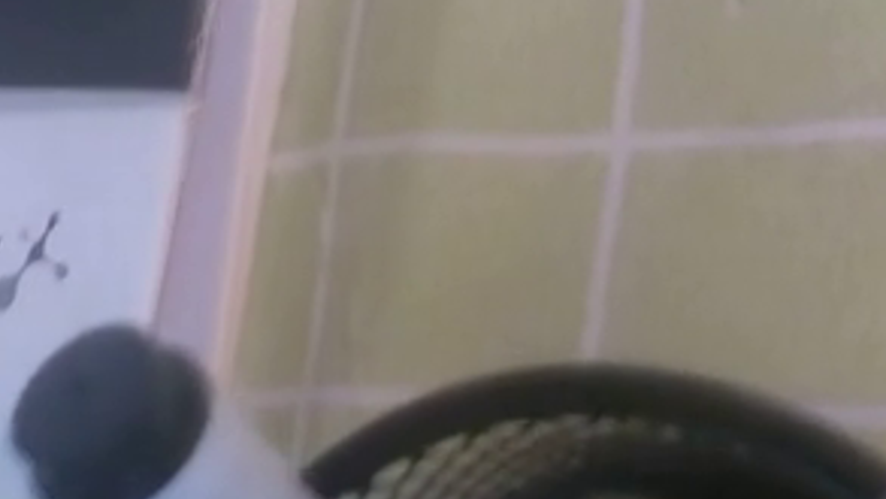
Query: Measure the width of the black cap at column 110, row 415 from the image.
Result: 1.5 cm
